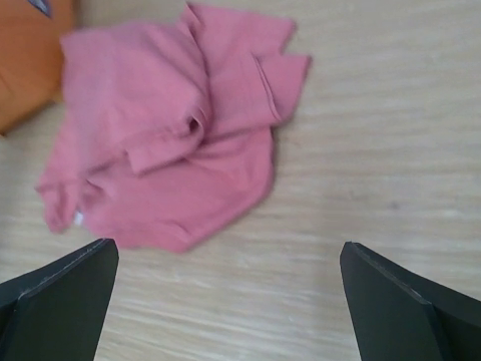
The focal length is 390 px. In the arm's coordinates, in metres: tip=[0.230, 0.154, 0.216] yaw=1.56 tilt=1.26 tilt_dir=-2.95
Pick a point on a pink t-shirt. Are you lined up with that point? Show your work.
Pink t-shirt: pixel (166, 134)
Spot straight below the gripper: (359, 297)
Error right in the image ≈ -0.151 m
Error up in the image ≈ 0.152 m
Image right, in the arm's axes = (cos(yaw), sin(yaw)) = (cos(1.56), sin(1.56)) = (0.011, 1.000)
Image up, in the arm's axes = (-sin(yaw), cos(yaw)) = (-1.000, 0.011)
Move = error right × image right + error up × image up = -0.151 × (0.011, 1.000) + 0.152 × (-1.000, 0.011) = (-0.154, -0.149) m
Target = tip + move = (0.230, 0.154) + (-0.154, -0.149) = (0.076, 0.005) m
Distance to move = √((-0.154)² + (-0.149)²) = 0.214 m
Lined up (within 0.02 m)? 0.214 ≥ 0.02, so no
